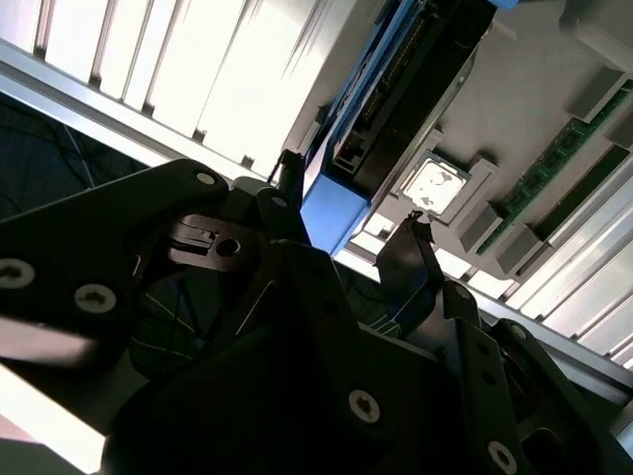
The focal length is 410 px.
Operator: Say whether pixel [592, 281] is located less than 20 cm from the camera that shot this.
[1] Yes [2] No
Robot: [2] No
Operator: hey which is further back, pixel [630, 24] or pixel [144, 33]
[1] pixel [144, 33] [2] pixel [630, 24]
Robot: [1] pixel [144, 33]
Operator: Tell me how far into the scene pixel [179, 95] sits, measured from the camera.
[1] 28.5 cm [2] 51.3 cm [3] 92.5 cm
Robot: [1] 28.5 cm
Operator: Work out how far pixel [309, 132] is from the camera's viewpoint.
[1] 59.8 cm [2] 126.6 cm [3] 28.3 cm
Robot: [3] 28.3 cm
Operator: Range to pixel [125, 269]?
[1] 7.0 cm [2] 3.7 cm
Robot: [1] 7.0 cm
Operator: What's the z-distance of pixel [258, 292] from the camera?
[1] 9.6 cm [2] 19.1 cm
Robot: [1] 9.6 cm
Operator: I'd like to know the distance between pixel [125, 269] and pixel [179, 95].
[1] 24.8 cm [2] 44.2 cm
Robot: [1] 24.8 cm
